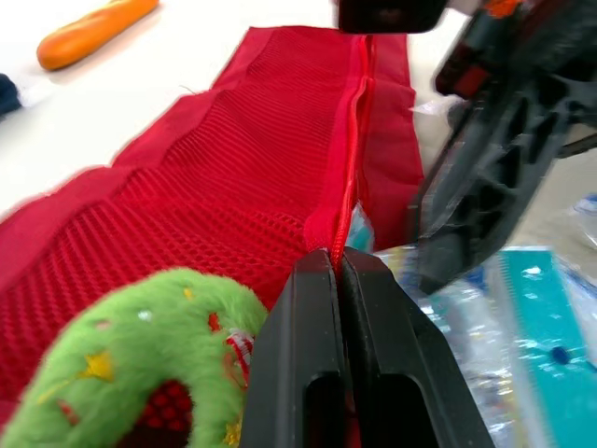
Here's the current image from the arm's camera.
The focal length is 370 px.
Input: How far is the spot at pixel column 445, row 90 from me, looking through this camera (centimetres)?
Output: approx. 13.3 centimetres
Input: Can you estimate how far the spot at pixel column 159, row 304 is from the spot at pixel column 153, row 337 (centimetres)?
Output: approx. 0.7 centimetres
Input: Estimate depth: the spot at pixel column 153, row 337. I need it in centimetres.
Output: approx. 8.1 centimetres
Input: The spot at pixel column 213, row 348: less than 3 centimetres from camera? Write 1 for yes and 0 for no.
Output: 0
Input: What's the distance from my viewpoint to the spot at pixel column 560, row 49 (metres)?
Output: approx. 0.098 metres
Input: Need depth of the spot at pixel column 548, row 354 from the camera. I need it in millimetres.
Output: approx. 119 millimetres
